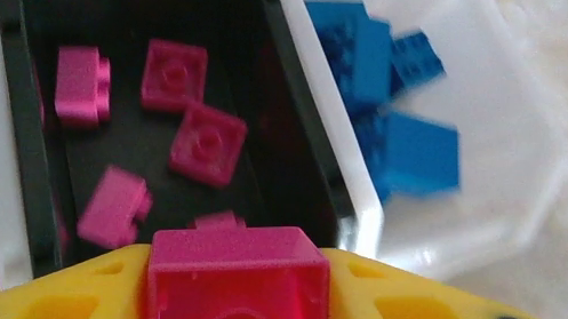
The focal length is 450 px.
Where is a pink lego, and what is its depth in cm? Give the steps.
Position in the image: (238, 296)
Edge pixels: (148, 302), (327, 302)
Apparent span = 327 - 148 = 179 px
Real span ≈ 3.0 cm
Depth = focal length × real span / apparent span = 450 × 3.0 / 179 = 7.5 cm
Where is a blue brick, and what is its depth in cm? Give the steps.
Position in the image: (416, 63)
Edge pixels: (399, 37), (419, 85)
Apparent span = √((419 - 399)² + (85 - 37)²) = 52 px
Real span ≈ 3.0 cm
Depth = focal length × real span / apparent span = 450 × 3.0 / 52 = 26.0 cm
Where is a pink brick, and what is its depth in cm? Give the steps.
Position in the image: (84, 71)
Edge pixels: (82, 47), (82, 127)
Apparent span = 127 - 47 = 80 px
Real span ≈ 4.2 cm
Depth = focal length × real span / apparent span = 450 × 4.2 / 80 = 23.6 cm
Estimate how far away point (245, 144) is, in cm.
25.8
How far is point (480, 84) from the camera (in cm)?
24.6
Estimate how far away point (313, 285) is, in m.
0.076
